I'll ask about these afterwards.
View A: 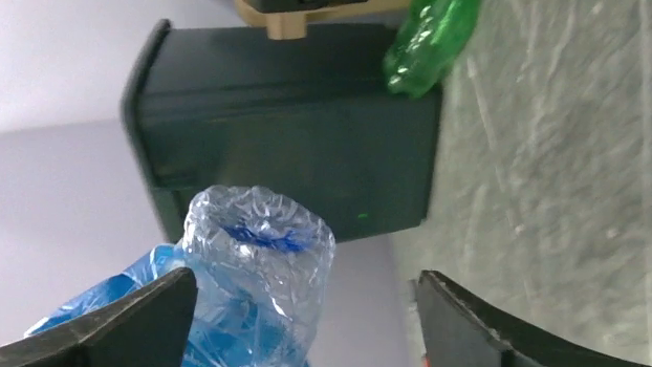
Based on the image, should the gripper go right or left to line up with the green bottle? right
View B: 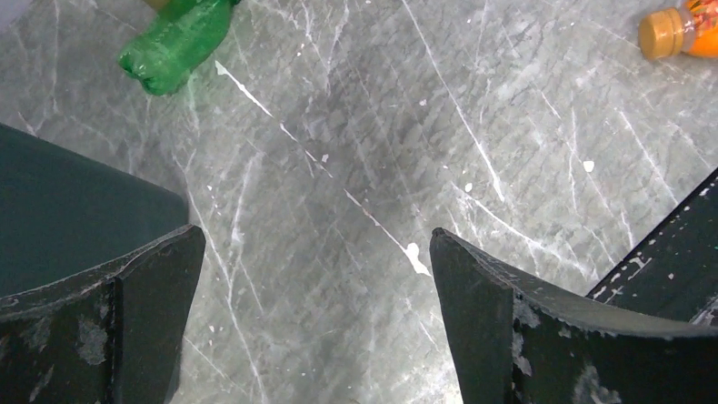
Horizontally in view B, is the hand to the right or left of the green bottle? right
